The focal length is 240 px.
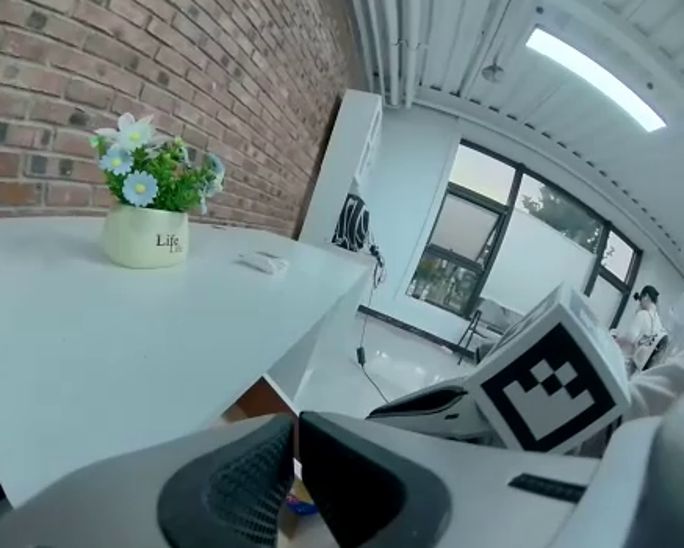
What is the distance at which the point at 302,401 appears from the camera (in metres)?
1.097

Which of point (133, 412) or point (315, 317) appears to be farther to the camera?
point (315, 317)

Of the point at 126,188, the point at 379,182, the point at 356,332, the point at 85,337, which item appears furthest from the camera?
the point at 379,182

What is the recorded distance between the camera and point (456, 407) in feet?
0.507

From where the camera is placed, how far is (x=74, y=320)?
0.345ft

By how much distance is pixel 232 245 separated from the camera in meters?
0.573

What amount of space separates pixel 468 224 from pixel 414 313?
4.240 ft

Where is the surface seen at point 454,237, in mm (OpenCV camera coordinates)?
(1392, -465, 2919)

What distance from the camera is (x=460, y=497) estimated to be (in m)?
0.045

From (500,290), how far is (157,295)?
3.535 meters

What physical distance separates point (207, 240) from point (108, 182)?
0.356m

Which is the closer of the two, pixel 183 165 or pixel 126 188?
pixel 126 188

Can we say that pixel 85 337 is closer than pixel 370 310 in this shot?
Yes

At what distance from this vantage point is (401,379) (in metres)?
1.708

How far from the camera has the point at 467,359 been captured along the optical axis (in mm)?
2734

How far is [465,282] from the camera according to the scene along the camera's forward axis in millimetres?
2961

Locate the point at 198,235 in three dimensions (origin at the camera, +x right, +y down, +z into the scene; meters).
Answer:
(-0.363, -0.109, 0.536)

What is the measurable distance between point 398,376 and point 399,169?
2226mm

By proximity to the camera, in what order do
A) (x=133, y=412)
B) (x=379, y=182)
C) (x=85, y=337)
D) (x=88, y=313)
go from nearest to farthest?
1. (x=133, y=412)
2. (x=85, y=337)
3. (x=88, y=313)
4. (x=379, y=182)

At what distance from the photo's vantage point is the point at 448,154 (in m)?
2.680

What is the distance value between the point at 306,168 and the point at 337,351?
52.66 inches

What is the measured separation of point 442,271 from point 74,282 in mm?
3197

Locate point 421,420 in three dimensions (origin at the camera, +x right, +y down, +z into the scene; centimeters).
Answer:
(6.5, 10.7, 16.0)
